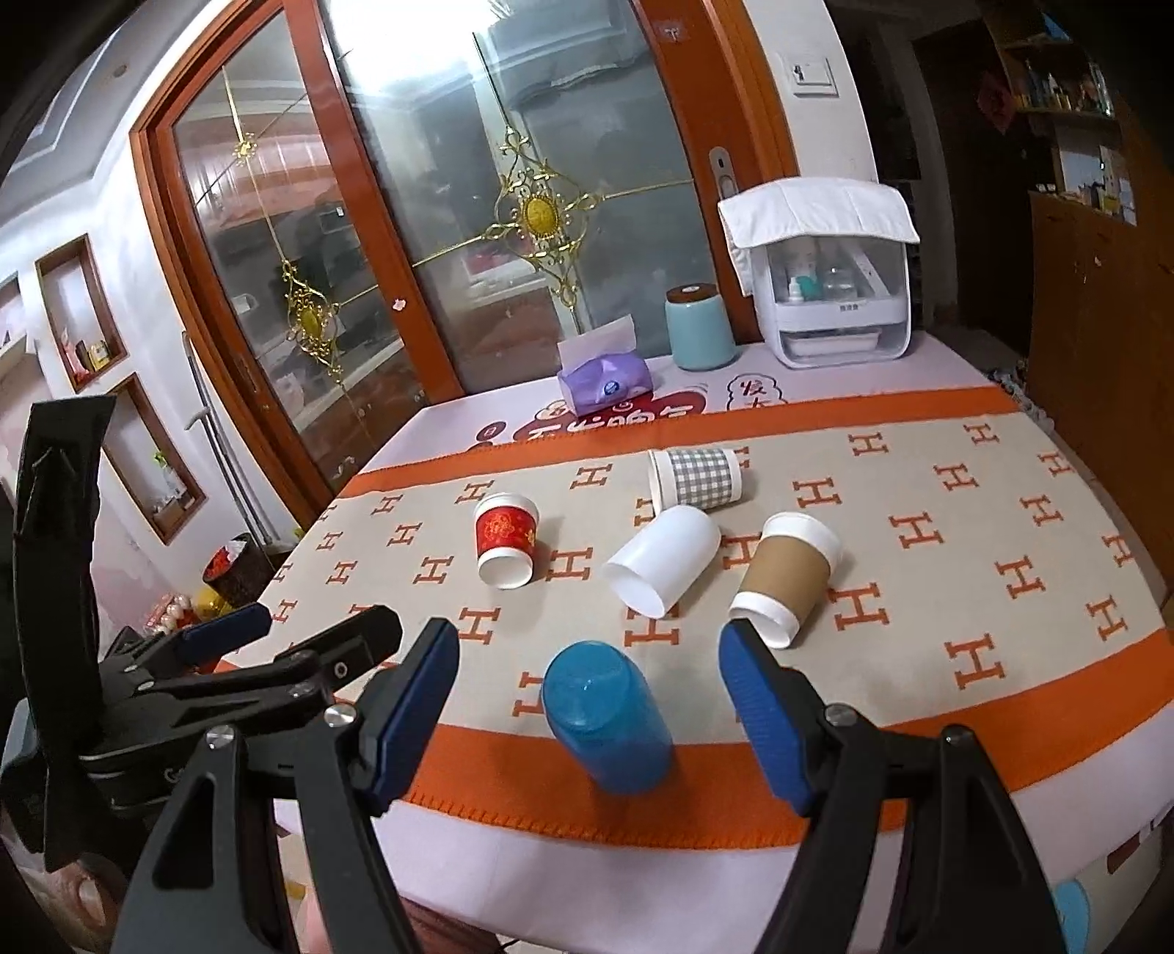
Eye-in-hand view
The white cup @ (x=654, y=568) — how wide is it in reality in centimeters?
roughly 6.1 cm
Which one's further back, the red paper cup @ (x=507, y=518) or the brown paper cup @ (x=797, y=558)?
the red paper cup
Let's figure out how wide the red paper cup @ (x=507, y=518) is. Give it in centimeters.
roughly 5.9 cm
